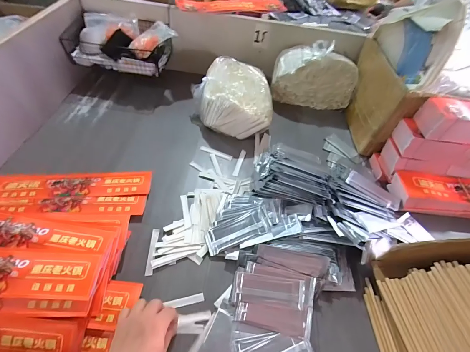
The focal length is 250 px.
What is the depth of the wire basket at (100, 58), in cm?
75.7
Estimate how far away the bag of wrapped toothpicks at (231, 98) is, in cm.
73.6
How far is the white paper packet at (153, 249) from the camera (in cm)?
49.2
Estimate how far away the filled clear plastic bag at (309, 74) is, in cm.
80.8
